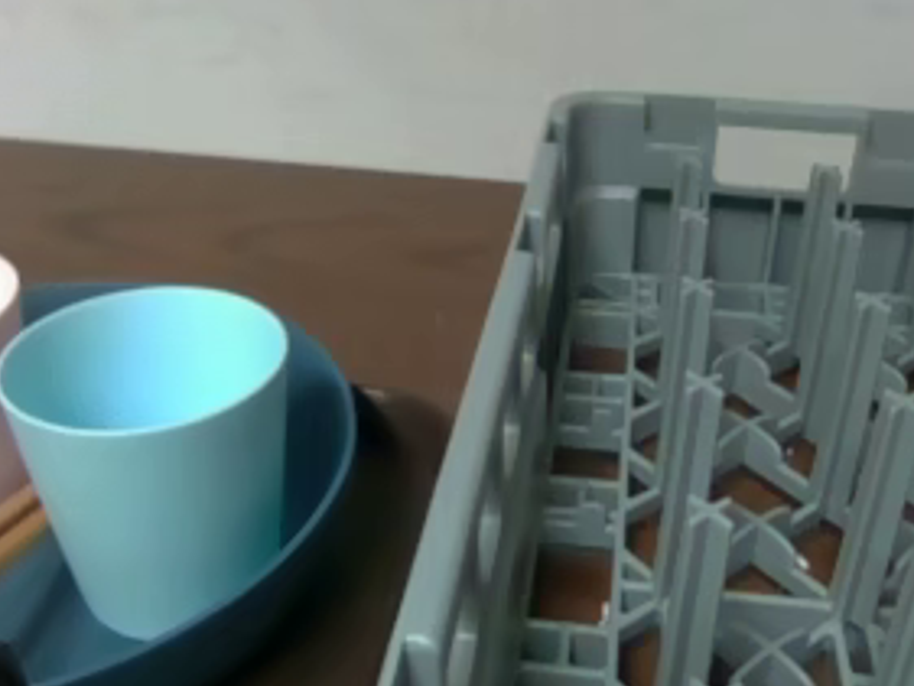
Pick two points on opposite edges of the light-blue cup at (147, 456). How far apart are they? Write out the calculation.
Actual size ≈ 6.6 cm
Opposite edges: (44, 500), (284, 399)
Size in pixels = √((284 - 44)² + (500 - 399)²) = 260 px
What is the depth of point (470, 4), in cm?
56.9
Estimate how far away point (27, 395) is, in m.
0.277
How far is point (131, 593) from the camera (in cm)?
28.9
